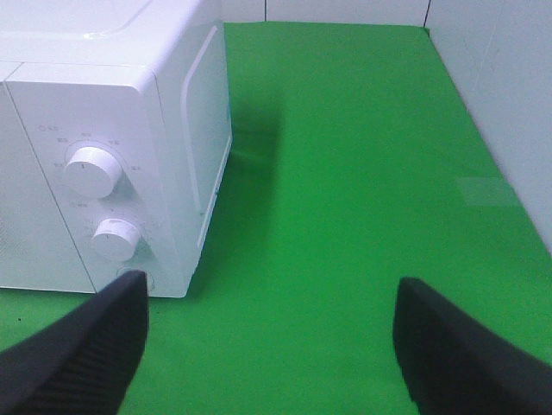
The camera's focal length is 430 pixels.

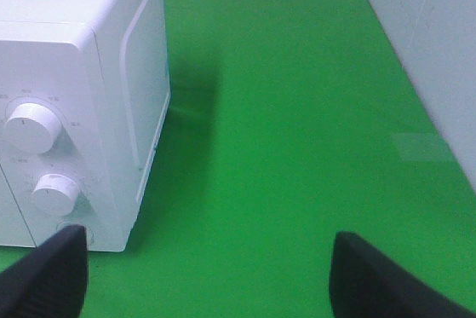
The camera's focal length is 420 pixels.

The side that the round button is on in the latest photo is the left.
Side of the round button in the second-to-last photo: left.
